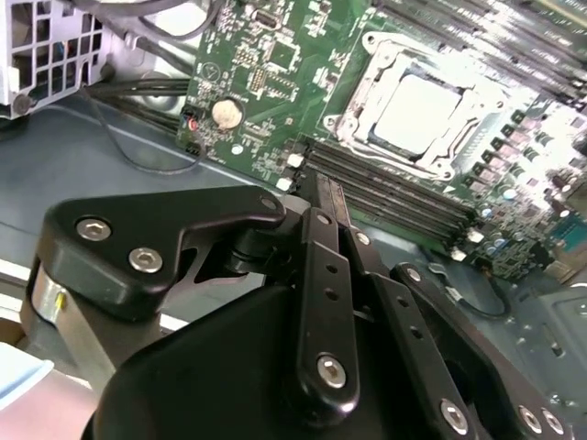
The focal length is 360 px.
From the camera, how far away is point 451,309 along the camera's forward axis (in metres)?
0.113

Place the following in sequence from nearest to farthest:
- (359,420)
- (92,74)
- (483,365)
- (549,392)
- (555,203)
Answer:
(359,420), (483,365), (549,392), (92,74), (555,203)

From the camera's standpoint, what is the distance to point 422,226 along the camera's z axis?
28.7 centimetres

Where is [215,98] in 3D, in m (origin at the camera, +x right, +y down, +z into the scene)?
(-0.052, -0.081, 0.247)

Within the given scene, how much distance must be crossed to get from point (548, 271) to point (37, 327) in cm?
31.8

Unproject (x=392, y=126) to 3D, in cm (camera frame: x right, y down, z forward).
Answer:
(6.6, -6.0, 24.0)

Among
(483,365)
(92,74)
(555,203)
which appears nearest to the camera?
(483,365)

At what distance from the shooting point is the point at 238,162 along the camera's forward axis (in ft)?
0.892

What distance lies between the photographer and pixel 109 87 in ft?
0.824

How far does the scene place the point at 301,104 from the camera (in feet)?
0.802

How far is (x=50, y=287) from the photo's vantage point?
0.074 metres

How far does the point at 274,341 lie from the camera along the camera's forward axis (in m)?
0.075

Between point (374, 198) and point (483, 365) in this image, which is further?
point (374, 198)

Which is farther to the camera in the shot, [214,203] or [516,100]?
[516,100]

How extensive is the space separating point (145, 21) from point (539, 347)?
0.339 meters

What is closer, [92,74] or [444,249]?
[92,74]

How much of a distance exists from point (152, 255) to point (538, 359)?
0.865ft

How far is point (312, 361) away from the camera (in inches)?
2.50

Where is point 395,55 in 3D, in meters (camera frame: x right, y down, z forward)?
(0.062, -0.097, 0.217)

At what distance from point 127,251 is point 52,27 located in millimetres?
181

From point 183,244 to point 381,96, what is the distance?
18.4 centimetres

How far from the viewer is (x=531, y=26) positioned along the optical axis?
206 mm
